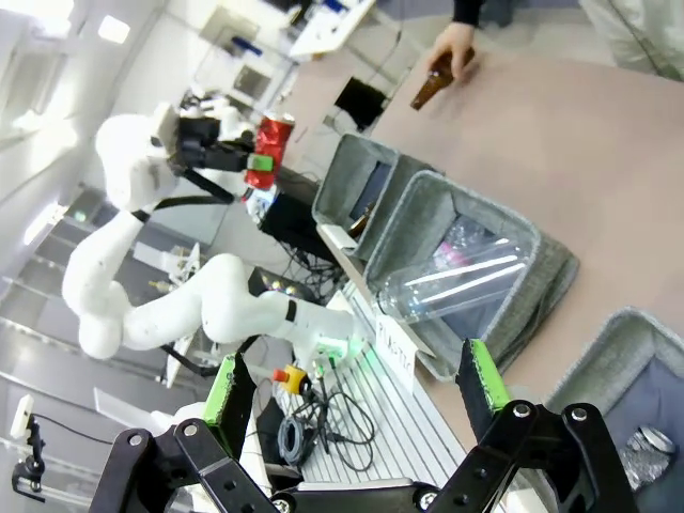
Prompt: Depth reading at the point at [206, 66]? Measure in m.
Response: 4.42

Prompt: Distance of the point at [329, 102] from the lens? Measure in m.
Response: 1.85

Prompt: Estimate the camera's range to the point at [31, 68]. Measure in m.
Response: 2.09

Prompt: Taking 2 meters as the threshold, is the point at [388, 231] beyond it from the camera? Write 1 for yes and 0 for no.
Response: 0

Prompt: Find the depth of the point at [608, 243]. Measure in m.
Response: 0.41

Prompt: Compute the depth of the point at [313, 94] in camera coordinates. Measure in m.
Response: 2.08

Prompt: Could you estimate how far the point at [81, 351] is from the camera? Measure in m.
Response: 3.02

